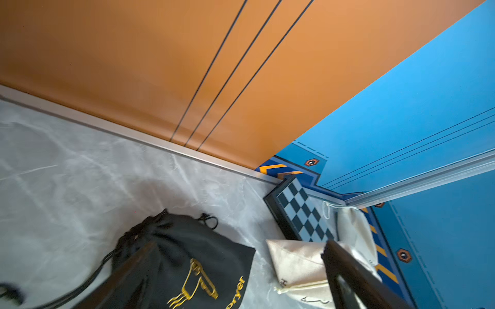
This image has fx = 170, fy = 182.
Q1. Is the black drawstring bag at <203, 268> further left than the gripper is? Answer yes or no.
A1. Yes.

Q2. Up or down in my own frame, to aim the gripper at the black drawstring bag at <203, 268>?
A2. Down.

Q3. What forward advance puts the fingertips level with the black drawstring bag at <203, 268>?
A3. 4.1 inches.

